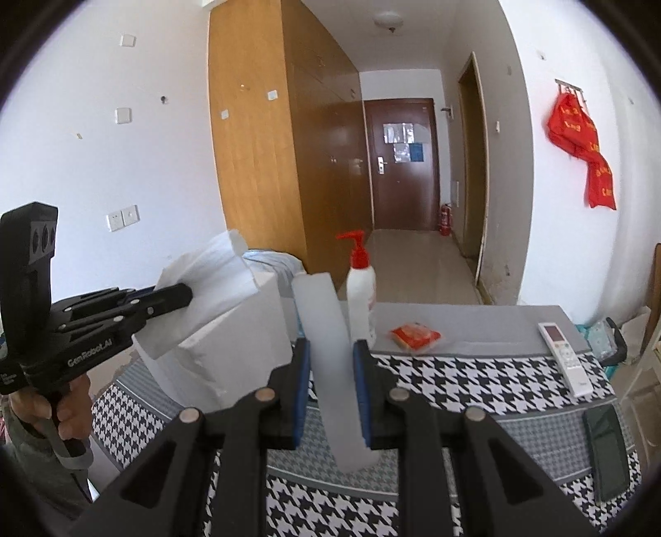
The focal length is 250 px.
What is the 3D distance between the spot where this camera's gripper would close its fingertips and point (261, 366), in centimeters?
22.7

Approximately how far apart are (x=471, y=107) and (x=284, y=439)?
2.893 meters

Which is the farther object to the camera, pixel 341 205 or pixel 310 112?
pixel 341 205

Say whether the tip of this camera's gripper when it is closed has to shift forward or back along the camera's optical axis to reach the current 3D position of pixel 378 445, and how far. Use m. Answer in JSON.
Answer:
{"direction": "back", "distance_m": 0.063}

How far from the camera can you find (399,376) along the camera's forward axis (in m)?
0.354

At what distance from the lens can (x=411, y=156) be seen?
126.89 inches

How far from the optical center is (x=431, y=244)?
3.041 metres

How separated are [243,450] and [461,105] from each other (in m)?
2.902

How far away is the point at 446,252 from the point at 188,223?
2.687 metres

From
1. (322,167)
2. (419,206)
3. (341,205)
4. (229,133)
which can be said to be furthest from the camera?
(419,206)

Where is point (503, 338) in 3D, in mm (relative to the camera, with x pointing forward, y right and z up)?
(381, 319, -105)

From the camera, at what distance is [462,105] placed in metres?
1.853

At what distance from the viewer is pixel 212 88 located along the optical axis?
3.846ft

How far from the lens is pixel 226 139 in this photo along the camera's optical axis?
1330 millimetres

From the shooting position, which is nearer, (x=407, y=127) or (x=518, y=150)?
(x=518, y=150)

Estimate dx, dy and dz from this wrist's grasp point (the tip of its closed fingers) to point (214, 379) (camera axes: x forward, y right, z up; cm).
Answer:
(10.4, -12.5, -6.8)

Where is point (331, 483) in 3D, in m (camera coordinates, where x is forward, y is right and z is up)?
(0.214, 0.000, -0.224)

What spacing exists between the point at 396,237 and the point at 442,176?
1.178 m

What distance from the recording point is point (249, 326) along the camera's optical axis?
29.1 centimetres

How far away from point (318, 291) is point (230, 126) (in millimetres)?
1629

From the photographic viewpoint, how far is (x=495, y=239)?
1.528 metres

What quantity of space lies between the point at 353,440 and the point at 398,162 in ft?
12.516

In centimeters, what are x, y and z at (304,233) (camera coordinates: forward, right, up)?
(149.0, -15.8, 28.6)

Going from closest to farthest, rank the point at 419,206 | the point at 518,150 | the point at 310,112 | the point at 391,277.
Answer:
the point at 518,150
the point at 310,112
the point at 391,277
the point at 419,206

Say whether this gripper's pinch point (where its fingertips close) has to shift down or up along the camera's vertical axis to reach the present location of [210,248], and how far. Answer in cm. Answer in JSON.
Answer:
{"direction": "up", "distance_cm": 6.0}

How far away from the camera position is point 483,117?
1.373 m
